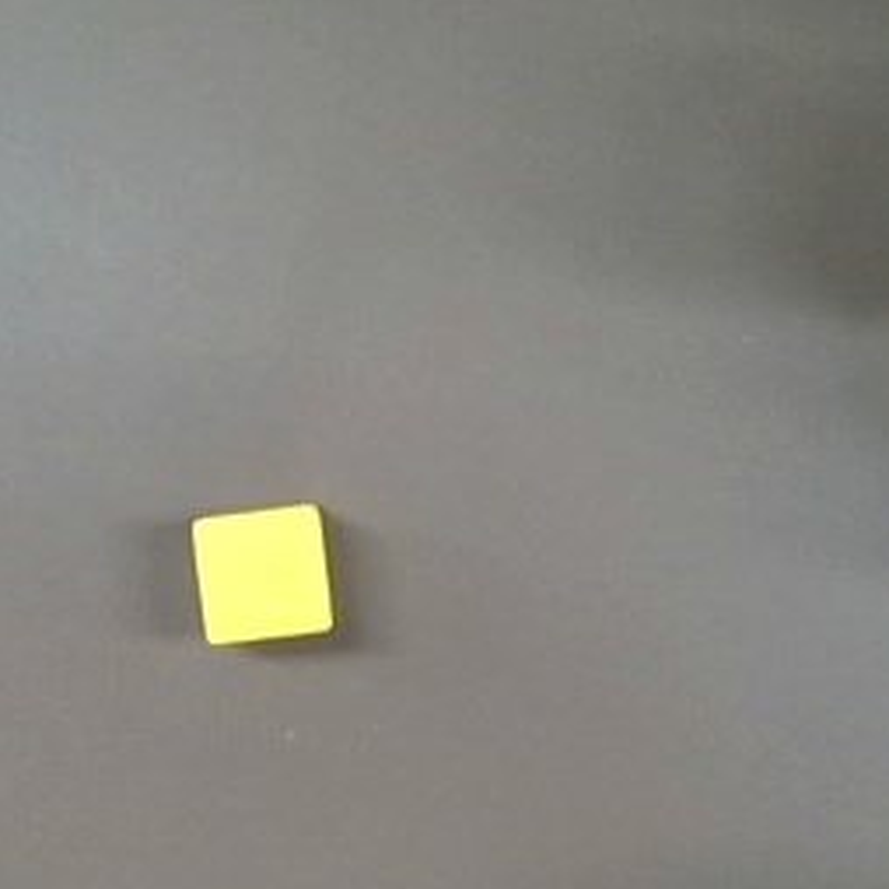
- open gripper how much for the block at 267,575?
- 2.1 inches.
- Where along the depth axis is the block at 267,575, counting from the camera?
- 21.0 inches.
